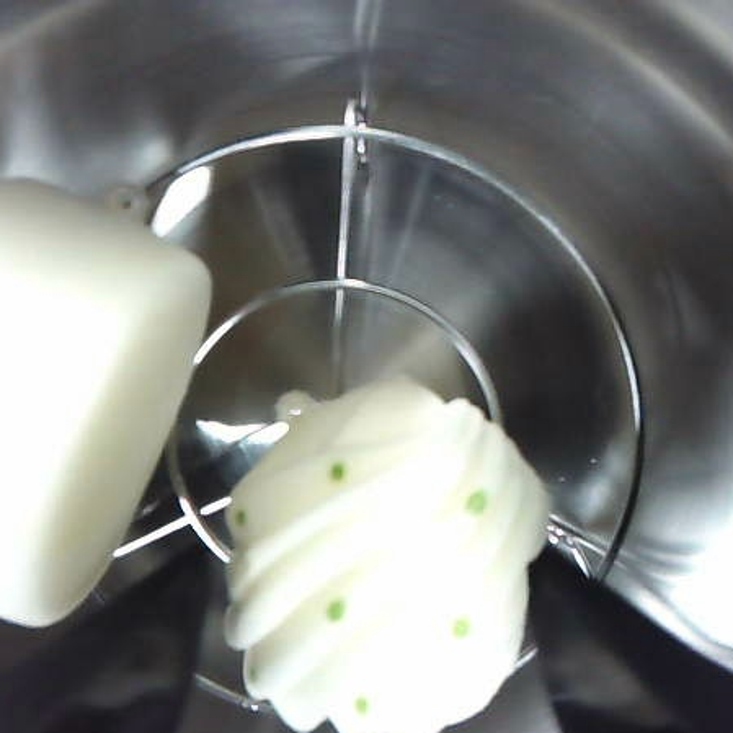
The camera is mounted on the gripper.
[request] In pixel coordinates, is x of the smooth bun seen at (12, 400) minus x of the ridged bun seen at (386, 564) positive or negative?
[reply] negative
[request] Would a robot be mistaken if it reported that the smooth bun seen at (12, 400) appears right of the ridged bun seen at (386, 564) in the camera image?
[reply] yes
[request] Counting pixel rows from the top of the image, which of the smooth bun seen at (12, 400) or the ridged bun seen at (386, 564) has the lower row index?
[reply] the smooth bun
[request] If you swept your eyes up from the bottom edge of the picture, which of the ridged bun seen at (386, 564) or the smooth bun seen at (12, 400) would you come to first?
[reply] the ridged bun
